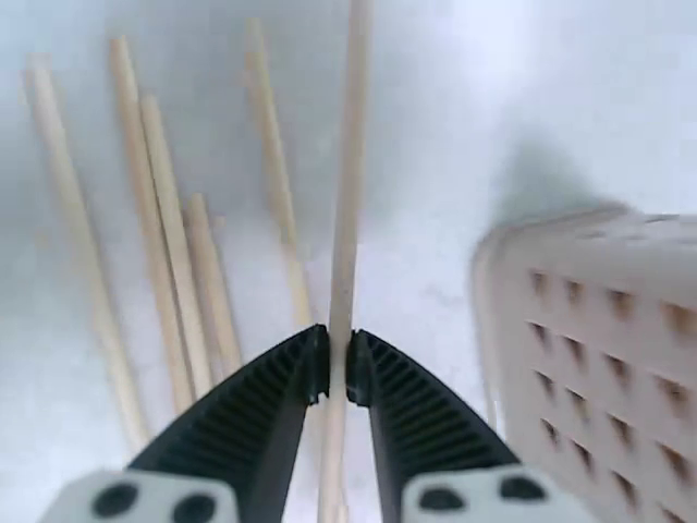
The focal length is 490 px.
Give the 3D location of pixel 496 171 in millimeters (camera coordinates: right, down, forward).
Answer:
(46, -30, 165)

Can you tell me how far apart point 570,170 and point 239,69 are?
114 mm

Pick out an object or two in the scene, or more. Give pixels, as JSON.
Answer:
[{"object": "basket wall", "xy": [588, 327]}]

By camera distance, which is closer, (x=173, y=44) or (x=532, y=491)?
(x=532, y=491)

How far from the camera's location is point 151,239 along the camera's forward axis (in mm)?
145

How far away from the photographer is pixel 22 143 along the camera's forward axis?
0.436 ft

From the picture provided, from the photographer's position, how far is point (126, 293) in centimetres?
14.6

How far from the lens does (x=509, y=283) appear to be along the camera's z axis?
0.163 meters

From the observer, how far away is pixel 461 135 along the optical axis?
16.0 centimetres

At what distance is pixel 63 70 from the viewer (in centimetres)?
13.2

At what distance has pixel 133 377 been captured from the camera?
15.0 cm

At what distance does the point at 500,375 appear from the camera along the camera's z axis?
0.177 meters

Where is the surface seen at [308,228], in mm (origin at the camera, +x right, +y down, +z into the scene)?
(-16, -11, 154)

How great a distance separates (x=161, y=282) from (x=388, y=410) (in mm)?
84

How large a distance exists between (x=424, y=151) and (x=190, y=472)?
0.115 meters

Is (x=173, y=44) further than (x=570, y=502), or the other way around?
(x=173, y=44)

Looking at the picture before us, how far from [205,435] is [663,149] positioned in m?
0.179

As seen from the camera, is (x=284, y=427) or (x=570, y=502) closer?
(x=570, y=502)
